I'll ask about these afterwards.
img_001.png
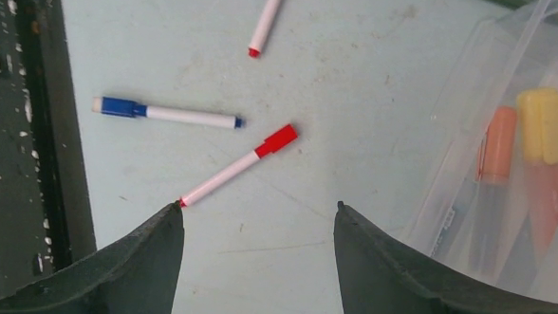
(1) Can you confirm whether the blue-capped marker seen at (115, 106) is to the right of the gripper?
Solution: no
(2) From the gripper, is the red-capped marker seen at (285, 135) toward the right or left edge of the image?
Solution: right
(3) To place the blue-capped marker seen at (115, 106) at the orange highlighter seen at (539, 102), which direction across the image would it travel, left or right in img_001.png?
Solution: right
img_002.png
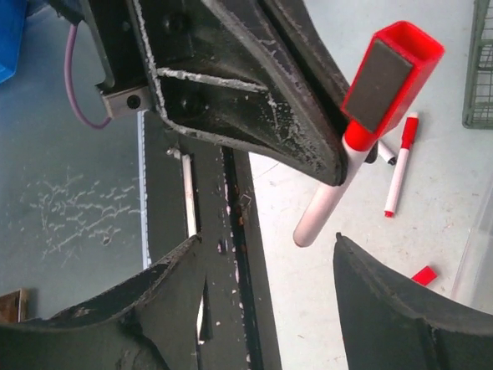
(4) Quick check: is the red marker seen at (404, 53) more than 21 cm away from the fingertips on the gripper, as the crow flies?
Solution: no
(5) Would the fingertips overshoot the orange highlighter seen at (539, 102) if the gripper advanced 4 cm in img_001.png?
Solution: no
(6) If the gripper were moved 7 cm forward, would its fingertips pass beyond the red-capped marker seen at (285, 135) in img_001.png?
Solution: no
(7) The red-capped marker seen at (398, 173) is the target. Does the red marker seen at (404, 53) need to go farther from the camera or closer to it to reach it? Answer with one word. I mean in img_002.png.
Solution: farther
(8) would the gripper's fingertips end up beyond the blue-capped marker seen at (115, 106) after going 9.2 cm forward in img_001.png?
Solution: no
